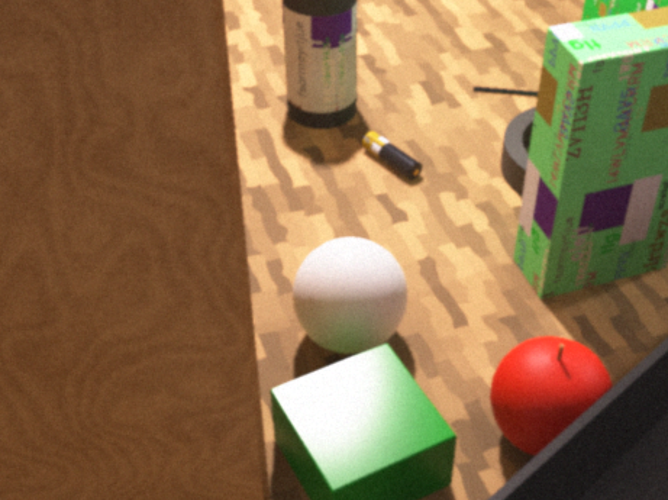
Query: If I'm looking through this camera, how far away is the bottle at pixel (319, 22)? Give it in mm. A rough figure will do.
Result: It's 696 mm away.
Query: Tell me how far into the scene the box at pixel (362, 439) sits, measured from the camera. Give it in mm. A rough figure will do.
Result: Roughly 489 mm from the viewpoint.
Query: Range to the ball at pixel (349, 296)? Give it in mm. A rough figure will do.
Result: It's roughly 542 mm from the lens.
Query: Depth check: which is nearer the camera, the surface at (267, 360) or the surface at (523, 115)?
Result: The surface at (267, 360), by the look of it.
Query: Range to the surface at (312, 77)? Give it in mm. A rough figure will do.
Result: Around 727 mm.
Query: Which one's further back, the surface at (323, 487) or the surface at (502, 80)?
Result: It would be the surface at (502, 80).
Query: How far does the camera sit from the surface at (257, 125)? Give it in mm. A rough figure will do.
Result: It's roughly 761 mm from the lens.
